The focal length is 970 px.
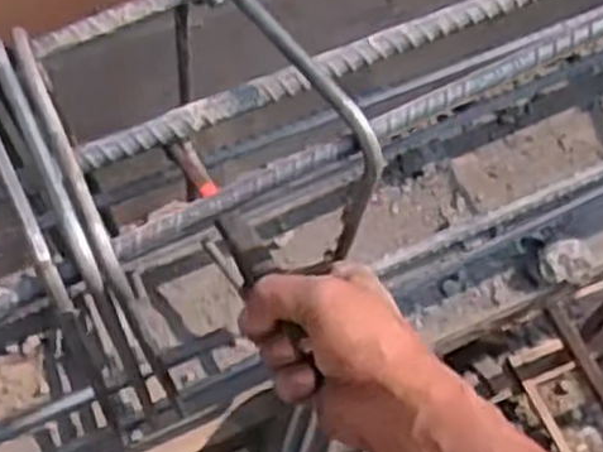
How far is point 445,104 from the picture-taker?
0.458 metres

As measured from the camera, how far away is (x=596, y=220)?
83.7 centimetres

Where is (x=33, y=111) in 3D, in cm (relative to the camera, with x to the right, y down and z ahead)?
(-12.5, -5.3, 44.8)

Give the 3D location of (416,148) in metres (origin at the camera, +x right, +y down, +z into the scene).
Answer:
(0.100, -0.068, 0.849)

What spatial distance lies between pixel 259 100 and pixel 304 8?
0.648 feet

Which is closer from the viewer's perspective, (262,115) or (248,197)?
(248,197)

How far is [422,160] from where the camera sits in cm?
85.1

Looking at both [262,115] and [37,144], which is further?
[262,115]

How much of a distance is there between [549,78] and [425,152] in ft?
0.445

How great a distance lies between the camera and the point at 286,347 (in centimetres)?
53.5

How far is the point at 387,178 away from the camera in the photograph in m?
0.852

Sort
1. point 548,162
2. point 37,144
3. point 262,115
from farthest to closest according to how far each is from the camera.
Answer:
1. point 548,162
2. point 262,115
3. point 37,144

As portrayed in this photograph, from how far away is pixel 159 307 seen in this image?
81.4 cm

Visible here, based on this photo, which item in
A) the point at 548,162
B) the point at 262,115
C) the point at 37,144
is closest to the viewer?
the point at 37,144

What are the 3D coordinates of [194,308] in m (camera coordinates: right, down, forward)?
(-0.091, 0.070, 0.819)

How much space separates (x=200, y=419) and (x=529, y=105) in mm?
401

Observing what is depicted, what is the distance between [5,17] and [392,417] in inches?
11.54

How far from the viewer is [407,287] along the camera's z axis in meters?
0.793

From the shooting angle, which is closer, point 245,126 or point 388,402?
point 388,402

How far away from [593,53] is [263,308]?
1.685 ft

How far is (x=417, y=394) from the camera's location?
0.474m

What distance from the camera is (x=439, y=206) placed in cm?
84.7

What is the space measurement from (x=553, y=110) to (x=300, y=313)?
47.2cm
